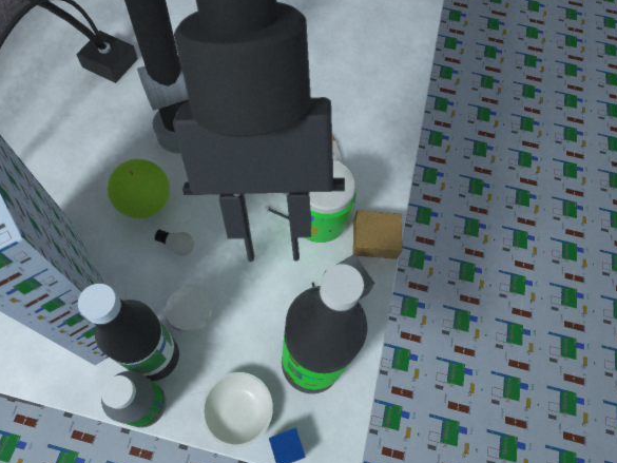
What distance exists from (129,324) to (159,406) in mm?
158

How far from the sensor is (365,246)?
66.7 cm

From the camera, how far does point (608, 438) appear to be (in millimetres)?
1383

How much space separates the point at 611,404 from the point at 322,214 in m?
1.259

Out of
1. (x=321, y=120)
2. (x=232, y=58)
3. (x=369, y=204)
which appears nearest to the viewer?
(x=232, y=58)

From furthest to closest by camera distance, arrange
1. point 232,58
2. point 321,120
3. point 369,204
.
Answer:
1. point 369,204
2. point 321,120
3. point 232,58

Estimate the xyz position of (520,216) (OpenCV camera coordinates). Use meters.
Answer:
(0.700, -0.049, 1.659)

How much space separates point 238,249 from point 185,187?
34.0 centimetres

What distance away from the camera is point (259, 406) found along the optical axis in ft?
1.959

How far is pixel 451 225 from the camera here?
64.11 inches

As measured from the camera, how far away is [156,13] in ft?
1.752

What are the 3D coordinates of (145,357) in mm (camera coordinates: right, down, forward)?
(-165, 126, 502)

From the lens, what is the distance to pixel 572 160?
69.68 inches

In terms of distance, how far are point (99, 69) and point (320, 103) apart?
601mm

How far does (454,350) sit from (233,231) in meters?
1.233

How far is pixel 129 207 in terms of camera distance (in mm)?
644

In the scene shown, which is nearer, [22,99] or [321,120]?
[321,120]

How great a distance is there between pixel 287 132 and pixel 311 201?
1.005 feet

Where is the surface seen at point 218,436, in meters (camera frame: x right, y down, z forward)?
(-0.102, 0.232, 0.570)

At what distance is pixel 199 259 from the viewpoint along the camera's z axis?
67.7cm

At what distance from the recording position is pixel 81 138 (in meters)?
0.745

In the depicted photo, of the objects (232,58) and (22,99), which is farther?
(22,99)
